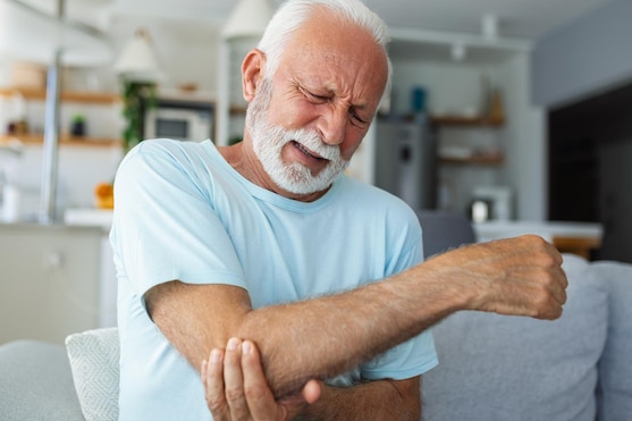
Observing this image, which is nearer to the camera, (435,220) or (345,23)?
(345,23)

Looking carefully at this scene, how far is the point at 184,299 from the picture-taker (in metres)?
0.86

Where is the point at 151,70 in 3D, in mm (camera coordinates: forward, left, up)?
(4286, 1057, 896)

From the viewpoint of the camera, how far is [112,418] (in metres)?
1.11

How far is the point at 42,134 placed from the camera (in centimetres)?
629

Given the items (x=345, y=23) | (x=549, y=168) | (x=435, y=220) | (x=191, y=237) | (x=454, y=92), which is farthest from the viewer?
(x=549, y=168)

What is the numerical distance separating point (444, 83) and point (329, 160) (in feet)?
20.8

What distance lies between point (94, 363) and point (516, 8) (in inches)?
213

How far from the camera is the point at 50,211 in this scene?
9.46ft

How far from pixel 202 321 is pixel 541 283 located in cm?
43

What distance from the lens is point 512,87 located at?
6901 mm

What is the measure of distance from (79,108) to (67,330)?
4.18 m

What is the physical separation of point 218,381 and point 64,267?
218 cm

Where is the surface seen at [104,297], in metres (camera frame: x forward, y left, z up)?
(4.46, 1.40, -0.58)

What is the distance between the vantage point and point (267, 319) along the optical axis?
80 centimetres

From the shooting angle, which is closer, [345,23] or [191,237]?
[191,237]

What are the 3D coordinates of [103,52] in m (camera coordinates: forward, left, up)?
(3.22, 1.02, 0.76)

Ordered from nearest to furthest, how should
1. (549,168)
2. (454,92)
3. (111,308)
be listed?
(111,308) < (454,92) < (549,168)

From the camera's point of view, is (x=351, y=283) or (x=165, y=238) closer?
(x=165, y=238)

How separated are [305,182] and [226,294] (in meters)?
0.30

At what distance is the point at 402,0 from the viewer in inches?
220

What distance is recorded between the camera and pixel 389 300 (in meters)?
0.82

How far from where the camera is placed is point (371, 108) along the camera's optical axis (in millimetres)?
1107
